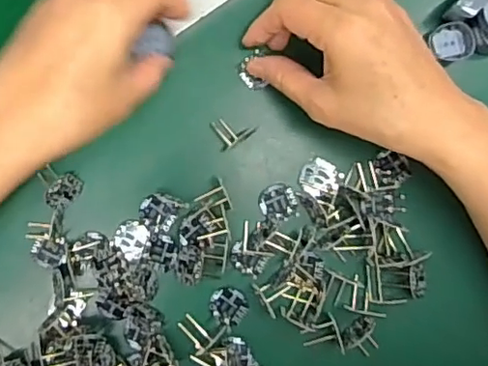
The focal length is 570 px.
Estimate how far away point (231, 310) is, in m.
0.362
